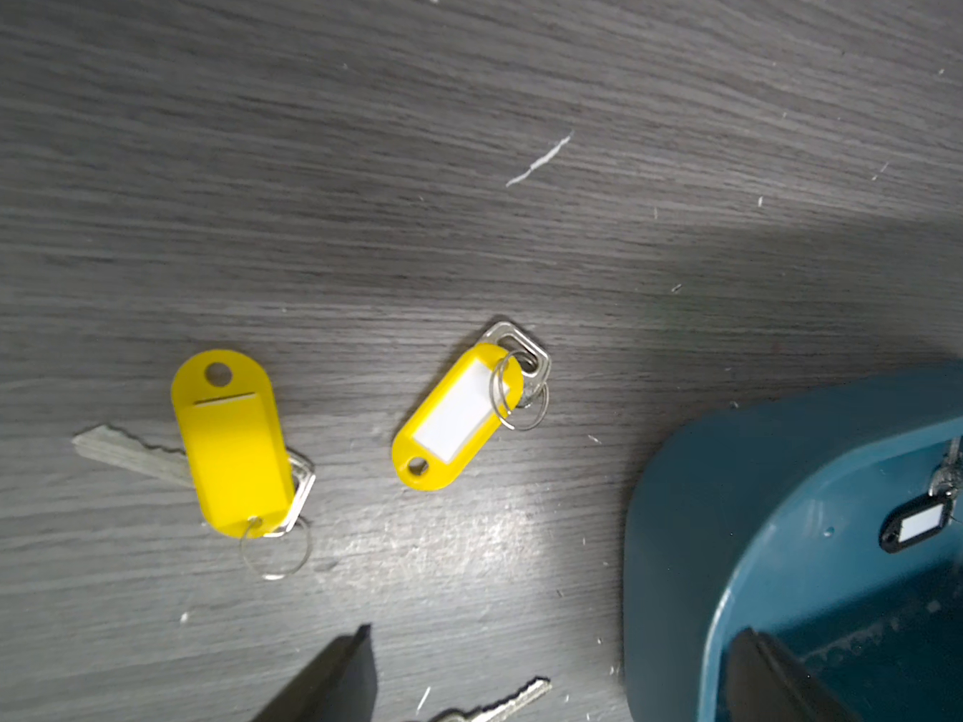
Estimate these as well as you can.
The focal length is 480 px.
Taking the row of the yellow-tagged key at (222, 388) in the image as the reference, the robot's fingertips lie below it.
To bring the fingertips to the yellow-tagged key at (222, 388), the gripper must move 0.082 m left, 0.034 m up and 0.049 m forward.
